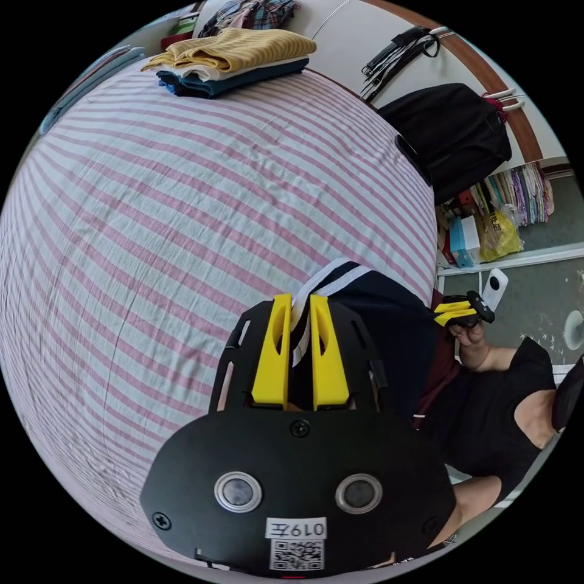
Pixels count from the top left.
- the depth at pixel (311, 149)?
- The depth is 0.253m.
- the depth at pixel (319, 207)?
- The depth is 0.253m.
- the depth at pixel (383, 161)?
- The depth is 0.318m.
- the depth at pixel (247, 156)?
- The depth is 0.213m.
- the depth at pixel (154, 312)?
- The depth is 0.168m.
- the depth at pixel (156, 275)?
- The depth is 0.170m.
